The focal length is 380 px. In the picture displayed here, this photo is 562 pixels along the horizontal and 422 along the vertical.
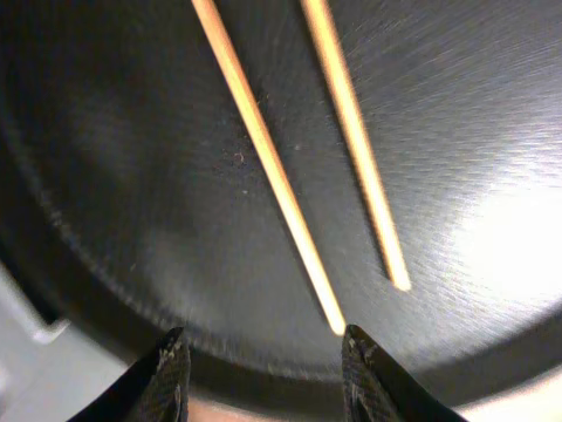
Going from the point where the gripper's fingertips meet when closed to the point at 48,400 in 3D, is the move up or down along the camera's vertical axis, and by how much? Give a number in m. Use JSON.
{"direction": "down", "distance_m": 0.043}

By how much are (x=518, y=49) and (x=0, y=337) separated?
236 millimetres

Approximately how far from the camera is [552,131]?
176mm

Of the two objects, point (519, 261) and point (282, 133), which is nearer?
point (282, 133)

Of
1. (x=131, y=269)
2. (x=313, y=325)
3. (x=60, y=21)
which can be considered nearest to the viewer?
(x=60, y=21)

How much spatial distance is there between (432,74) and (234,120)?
0.086 metres

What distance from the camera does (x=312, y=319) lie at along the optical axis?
203 mm

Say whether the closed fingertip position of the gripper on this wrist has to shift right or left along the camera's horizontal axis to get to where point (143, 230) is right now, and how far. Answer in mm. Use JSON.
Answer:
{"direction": "left", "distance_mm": 61}

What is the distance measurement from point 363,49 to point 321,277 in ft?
0.350

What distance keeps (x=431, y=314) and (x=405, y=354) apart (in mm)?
29

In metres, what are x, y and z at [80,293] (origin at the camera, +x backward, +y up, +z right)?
(-0.172, -0.038, -0.093)

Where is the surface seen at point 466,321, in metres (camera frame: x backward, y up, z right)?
(-0.211, -0.061, 0.102)

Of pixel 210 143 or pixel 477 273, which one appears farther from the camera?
pixel 477 273

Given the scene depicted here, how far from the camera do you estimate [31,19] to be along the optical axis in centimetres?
14.1

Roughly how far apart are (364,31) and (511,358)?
7.52 inches

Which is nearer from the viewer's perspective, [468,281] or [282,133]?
[282,133]

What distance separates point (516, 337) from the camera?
0.216 m

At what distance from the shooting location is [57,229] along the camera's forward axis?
0.168m

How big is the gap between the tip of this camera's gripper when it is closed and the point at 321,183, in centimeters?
9.6

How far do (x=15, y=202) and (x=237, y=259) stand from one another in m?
0.099

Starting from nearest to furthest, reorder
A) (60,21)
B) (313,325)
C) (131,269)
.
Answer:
1. (60,21)
2. (131,269)
3. (313,325)

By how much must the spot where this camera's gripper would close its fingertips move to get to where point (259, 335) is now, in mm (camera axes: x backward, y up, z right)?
(-109, -33, -8)

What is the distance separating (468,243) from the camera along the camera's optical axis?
0.635ft

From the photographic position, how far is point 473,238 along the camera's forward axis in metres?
0.193

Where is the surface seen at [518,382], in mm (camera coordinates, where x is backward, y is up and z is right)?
(-209, -93, 129)

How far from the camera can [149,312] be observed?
192 millimetres

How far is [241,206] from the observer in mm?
177
